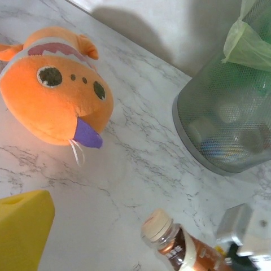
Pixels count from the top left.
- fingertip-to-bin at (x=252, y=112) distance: 25.4cm
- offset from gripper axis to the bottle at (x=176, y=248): 1.4cm to the right, 14.8cm down
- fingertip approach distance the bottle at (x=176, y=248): 7.6cm
